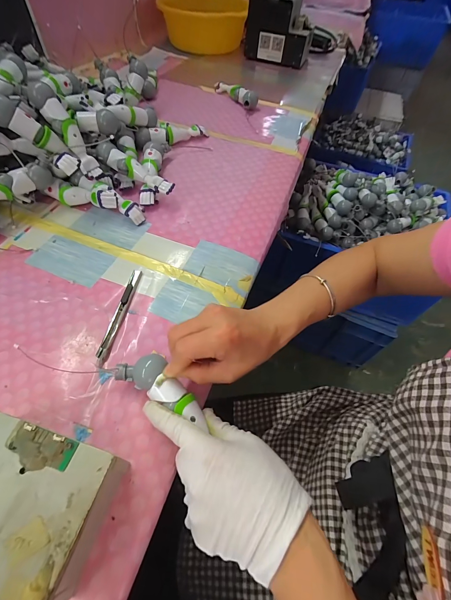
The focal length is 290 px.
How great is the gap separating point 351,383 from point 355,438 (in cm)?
84.1

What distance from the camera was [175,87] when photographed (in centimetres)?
72.8

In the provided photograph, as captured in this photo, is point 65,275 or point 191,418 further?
point 65,275

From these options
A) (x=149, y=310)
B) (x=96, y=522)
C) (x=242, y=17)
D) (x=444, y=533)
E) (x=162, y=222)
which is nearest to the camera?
(x=444, y=533)

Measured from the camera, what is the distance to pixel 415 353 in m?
1.187

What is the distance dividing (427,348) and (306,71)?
1078 millimetres

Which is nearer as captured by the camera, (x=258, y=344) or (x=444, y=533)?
(x=444, y=533)

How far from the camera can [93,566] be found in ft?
0.720

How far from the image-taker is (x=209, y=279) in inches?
15.30

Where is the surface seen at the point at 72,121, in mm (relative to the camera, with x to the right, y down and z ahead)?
(-229, -268, 418)

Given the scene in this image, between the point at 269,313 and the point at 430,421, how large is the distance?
15.6cm

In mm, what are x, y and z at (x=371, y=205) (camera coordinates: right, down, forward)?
(385, -252, 763)

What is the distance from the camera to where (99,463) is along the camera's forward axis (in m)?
0.213

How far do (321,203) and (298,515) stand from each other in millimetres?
757

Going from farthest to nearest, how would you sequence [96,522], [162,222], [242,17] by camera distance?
[242,17], [162,222], [96,522]

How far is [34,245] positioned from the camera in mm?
399

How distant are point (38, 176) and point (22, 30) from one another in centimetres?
43.7

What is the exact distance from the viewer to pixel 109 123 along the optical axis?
0.458 metres

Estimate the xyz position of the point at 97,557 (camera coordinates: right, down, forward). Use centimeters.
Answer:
(-10.0, 20.0, 22.3)

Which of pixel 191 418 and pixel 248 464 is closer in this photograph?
pixel 248 464

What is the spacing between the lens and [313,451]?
0.427m

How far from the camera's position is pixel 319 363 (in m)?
1.154

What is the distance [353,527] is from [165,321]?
300 mm
